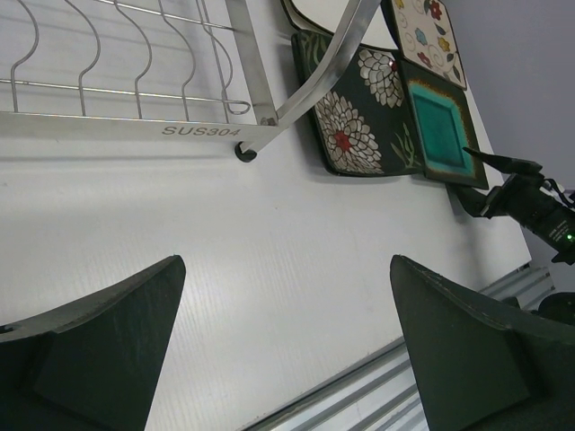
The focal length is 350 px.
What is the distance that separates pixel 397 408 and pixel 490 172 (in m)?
0.530

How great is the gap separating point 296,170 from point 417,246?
224 millimetres

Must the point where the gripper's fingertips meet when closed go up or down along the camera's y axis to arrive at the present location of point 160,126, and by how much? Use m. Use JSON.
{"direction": "up", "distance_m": 0.085}

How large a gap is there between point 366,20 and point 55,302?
11.49 inches

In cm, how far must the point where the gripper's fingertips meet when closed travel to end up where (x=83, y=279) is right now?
18.9

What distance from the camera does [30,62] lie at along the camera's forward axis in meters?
0.274

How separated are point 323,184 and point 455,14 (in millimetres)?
704

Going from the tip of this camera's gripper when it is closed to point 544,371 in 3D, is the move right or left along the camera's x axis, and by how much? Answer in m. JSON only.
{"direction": "right", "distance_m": 0.045}

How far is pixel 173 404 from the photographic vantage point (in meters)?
0.275

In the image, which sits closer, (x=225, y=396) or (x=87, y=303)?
(x=87, y=303)

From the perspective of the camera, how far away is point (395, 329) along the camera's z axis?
1.445ft

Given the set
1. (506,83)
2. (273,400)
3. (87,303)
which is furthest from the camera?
(506,83)

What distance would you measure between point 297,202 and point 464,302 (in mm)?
312

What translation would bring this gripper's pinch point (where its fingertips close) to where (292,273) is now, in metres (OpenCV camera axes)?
(0.005, 0.038, 0.221)

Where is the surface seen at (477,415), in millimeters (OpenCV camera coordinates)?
(44, 45, 81)

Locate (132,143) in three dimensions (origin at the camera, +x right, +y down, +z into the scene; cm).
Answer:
(-13.7, -6.8, 30.5)

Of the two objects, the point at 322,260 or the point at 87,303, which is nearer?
the point at 87,303

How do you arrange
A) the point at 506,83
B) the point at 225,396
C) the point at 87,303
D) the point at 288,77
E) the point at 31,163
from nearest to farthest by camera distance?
1. the point at 87,303
2. the point at 31,163
3. the point at 225,396
4. the point at 288,77
5. the point at 506,83

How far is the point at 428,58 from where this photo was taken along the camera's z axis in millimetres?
642

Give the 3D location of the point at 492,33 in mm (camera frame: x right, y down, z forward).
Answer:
(457, -420, 782)

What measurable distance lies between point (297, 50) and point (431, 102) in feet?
1.033

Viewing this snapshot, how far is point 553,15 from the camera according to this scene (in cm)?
69.9

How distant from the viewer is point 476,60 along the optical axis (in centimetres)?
81.4

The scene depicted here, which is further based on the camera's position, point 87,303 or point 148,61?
point 148,61

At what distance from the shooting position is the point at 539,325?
0.074m

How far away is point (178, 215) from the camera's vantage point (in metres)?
0.314

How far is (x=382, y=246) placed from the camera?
46.4 cm
